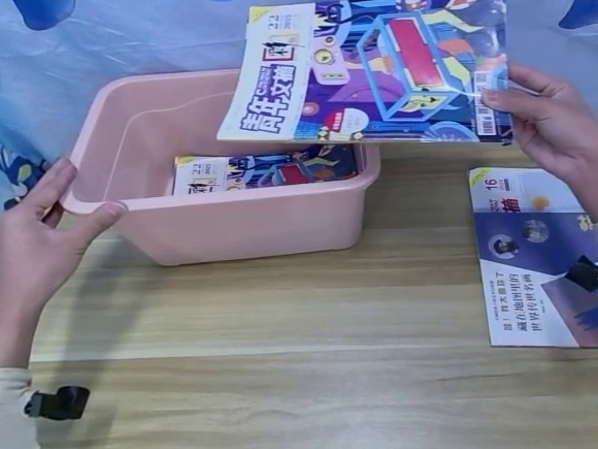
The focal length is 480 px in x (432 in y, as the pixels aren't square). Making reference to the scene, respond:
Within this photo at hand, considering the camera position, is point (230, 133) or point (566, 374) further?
point (566, 374)

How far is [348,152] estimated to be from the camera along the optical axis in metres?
0.646

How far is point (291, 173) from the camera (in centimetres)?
67.9

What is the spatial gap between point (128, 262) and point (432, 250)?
38.5 cm

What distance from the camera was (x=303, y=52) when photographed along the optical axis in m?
0.473

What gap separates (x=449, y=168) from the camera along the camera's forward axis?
689mm

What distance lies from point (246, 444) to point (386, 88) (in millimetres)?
410

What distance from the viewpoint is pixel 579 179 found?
1.257 ft

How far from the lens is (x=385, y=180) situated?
2.268ft

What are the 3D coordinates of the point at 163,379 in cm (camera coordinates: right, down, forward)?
(-14.1, 18.3, 56.0)

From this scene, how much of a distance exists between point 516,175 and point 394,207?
0.187 metres

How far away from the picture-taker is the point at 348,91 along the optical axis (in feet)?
1.459

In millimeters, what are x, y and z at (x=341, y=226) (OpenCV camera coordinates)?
(51, 3, 570)

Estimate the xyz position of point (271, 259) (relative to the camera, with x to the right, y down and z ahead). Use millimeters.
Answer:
(-33, 49, 626)

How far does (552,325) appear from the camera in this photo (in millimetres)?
516

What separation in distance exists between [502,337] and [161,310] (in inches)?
15.58

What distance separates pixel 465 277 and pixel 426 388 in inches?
5.82

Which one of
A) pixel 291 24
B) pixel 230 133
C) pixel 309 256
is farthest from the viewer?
pixel 309 256

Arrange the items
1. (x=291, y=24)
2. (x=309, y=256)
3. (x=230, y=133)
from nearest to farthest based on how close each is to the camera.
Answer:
1. (x=230, y=133)
2. (x=291, y=24)
3. (x=309, y=256)

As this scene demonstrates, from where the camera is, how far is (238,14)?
566 mm

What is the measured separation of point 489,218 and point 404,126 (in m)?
0.272
